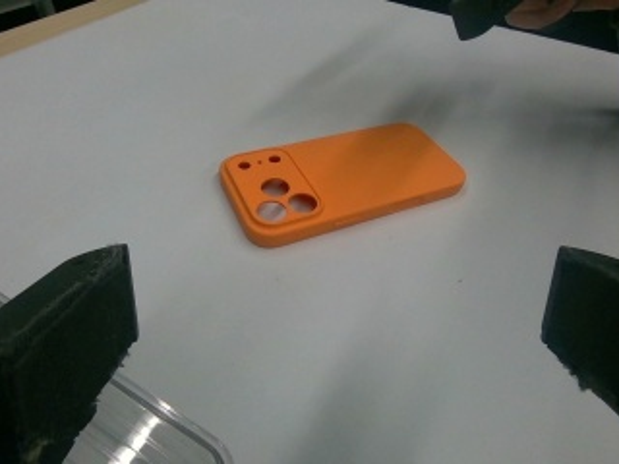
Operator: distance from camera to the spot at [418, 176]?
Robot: Around 10.7 in.
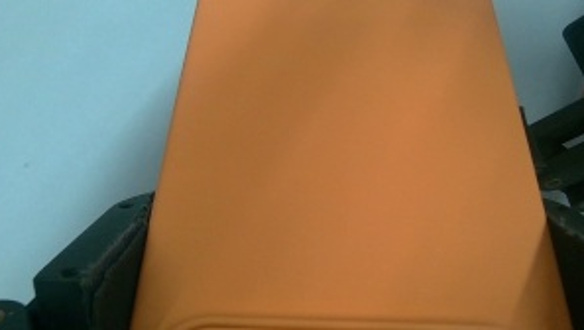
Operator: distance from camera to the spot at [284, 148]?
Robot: Around 3.2 in.
